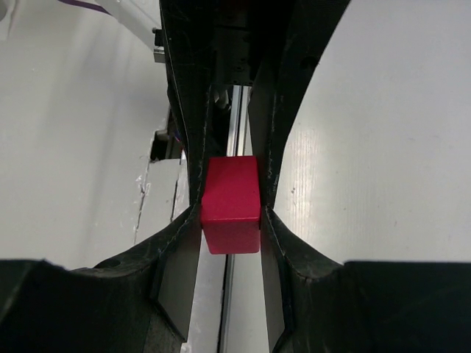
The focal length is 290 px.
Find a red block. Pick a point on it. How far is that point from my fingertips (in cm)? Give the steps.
Where the fingertips would meet: pixel (230, 211), depth ≈ 14.9 cm
Red block: pixel (231, 198), depth ≈ 14.6 cm
Forward = object depth - fingertip depth = 14.6 - 14.9 = -0.3 cm
Right of the fingertips ≈ 0.1 cm
Down from the fingertips ≈ -0.7 cm
Total distance = sqrt(forward^2 + right^2 + down^2) = sqrt((-0.3)^2 + 0.1^2 + (-0.7)^2) = 0.8 cm
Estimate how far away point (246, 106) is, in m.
0.517
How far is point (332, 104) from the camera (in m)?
0.498
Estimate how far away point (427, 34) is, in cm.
52.0
